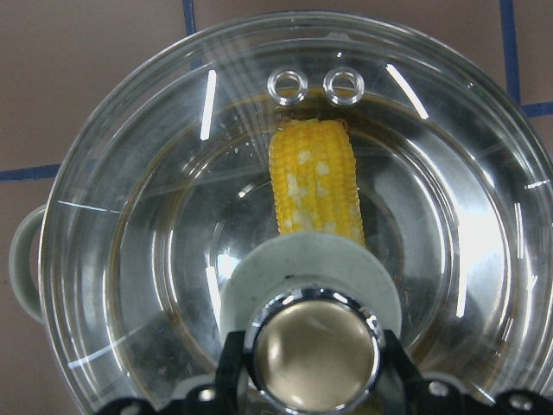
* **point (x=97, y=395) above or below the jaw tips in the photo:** below
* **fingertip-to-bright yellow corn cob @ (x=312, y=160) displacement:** 0.007 meters right, then 0.076 meters up, then 0.071 meters forward
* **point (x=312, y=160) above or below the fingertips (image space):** above
